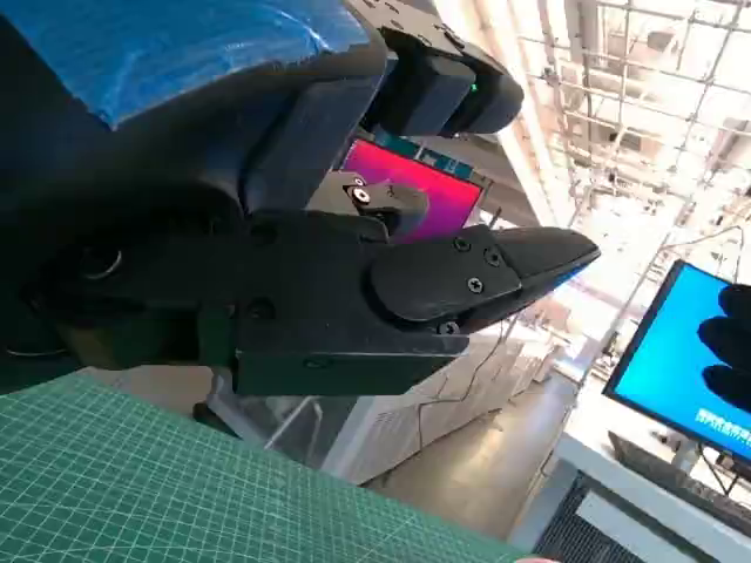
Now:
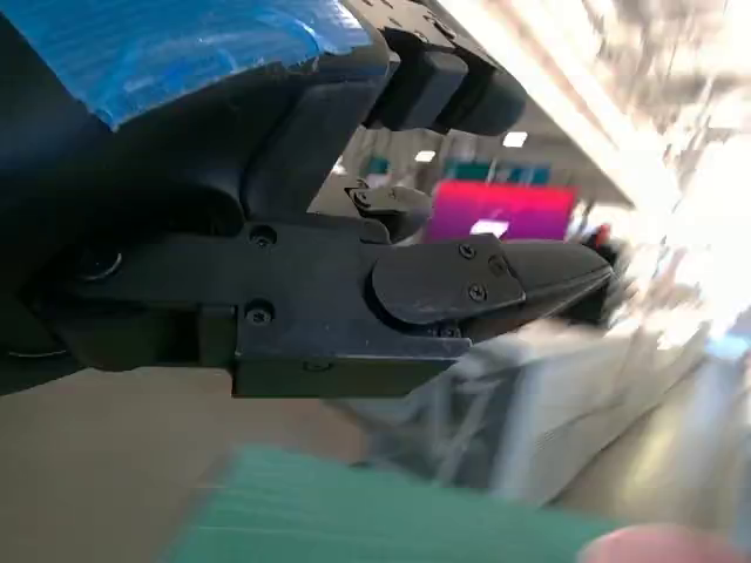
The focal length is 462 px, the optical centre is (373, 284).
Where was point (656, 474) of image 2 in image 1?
[484, 465]
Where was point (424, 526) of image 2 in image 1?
[189, 477]
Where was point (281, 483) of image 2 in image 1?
[18, 398]
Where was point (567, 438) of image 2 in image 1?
[415, 419]
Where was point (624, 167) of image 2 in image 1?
[537, 186]
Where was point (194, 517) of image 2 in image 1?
out of view
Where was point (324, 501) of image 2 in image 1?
[69, 429]
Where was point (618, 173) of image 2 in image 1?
[531, 190]
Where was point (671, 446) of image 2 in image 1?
[504, 443]
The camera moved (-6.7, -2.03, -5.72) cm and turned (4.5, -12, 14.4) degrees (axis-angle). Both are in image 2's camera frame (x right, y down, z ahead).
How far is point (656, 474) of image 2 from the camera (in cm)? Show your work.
Match in image 1: (484, 465)
Lens distortion: small
Without the rotation = (484, 465) rotated by (-4.5, 12, -14.4) degrees = (652, 476)
Shift in x = 652 - 656 = -4 px, too small to triangulate
Depth by eye ~ 218.0 cm
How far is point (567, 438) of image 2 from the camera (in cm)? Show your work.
Match in image 1: (415, 419)
Lens distortion: small
Without the rotation = (415, 419) rotated by (-4.5, 12, -14.4) degrees = (558, 438)
Shift in x = 558 - 567 = -9 px, too small to triangulate
Depth by eye ~ 179.8 cm
